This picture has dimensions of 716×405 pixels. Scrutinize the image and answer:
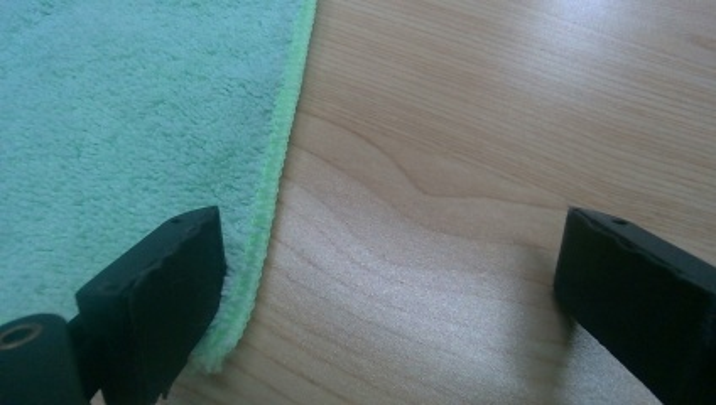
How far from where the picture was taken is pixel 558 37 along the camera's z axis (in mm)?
143

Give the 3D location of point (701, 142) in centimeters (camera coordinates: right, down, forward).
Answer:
(11.3, -1.9, 11.9)

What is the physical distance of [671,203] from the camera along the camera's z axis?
11.0cm

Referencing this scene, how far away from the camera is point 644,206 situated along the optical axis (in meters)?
0.11

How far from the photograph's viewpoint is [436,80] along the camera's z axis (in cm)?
13.4

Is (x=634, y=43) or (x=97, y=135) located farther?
(x=634, y=43)

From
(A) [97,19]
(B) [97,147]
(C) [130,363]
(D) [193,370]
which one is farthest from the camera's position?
(A) [97,19]

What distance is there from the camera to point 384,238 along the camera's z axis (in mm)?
106

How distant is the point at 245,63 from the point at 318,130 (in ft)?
0.11

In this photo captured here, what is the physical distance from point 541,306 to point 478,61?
0.09 metres

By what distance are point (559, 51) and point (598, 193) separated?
0.203 feet

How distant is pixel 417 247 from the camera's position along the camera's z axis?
10.5 centimetres

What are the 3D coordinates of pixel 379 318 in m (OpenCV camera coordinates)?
(0.006, 0.031, 0.096)

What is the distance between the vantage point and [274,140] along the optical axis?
0.11 metres

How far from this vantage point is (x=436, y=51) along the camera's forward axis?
0.14m

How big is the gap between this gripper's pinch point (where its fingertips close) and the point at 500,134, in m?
0.05

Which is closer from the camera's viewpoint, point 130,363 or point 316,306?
point 130,363

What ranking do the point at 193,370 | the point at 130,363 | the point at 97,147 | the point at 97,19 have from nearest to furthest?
the point at 130,363 → the point at 193,370 → the point at 97,147 → the point at 97,19

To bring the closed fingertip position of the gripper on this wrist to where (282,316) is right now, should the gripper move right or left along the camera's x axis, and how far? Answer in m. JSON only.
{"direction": "left", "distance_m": 0.028}

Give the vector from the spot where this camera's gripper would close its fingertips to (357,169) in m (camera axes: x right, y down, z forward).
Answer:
(-0.009, -0.017, 0.005)

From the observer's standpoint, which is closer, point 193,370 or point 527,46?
point 193,370

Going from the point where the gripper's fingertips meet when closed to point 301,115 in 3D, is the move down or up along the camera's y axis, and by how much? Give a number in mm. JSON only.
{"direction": "up", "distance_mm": 36}

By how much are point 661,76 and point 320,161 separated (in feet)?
0.42

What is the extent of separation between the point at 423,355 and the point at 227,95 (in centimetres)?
9.6

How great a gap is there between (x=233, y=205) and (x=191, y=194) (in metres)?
0.01

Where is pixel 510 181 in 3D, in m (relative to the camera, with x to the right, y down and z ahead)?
(0.048, -0.006, 0.115)

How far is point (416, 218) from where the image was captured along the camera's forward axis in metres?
0.11
